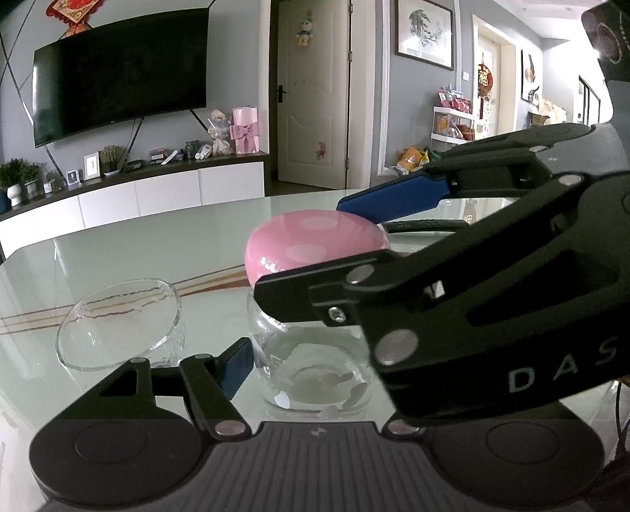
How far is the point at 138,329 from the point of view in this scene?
17.4 cm

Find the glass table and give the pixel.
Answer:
(165, 244)

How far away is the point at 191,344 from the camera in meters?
0.22

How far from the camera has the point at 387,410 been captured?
0.17 meters

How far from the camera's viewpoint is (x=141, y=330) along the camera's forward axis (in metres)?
0.17

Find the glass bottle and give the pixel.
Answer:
(310, 366)
